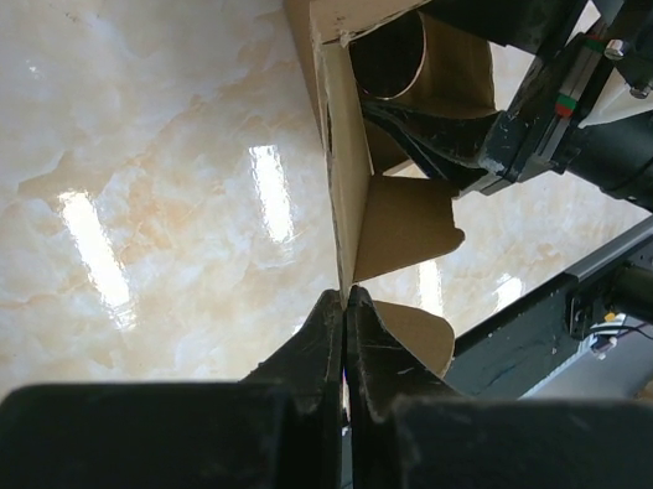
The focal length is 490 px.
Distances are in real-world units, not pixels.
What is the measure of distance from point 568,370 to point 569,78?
53.2cm

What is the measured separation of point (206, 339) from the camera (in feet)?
1.04

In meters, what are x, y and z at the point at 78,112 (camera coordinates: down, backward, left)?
(-0.065, -0.239, 0.121)

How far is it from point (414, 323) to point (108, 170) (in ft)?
0.59

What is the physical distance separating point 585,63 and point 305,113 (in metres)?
0.17

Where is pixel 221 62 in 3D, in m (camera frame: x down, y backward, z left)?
(-0.101, -0.267, 0.058)

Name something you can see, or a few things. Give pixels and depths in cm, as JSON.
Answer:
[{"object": "box", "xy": [393, 219], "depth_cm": 22.2}]

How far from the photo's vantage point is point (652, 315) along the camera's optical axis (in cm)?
54.7

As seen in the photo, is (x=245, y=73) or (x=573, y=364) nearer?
(x=245, y=73)

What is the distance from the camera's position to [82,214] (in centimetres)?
25.5

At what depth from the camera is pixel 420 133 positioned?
0.743 ft

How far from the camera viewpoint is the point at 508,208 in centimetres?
44.7

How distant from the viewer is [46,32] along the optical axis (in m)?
0.22

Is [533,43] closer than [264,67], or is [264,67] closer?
[533,43]

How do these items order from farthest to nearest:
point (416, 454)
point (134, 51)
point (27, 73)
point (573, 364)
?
1. point (573, 364)
2. point (134, 51)
3. point (27, 73)
4. point (416, 454)

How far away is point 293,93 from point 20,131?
0.15m

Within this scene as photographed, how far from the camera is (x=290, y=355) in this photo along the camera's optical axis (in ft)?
0.30

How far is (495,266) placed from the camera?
46.4 cm
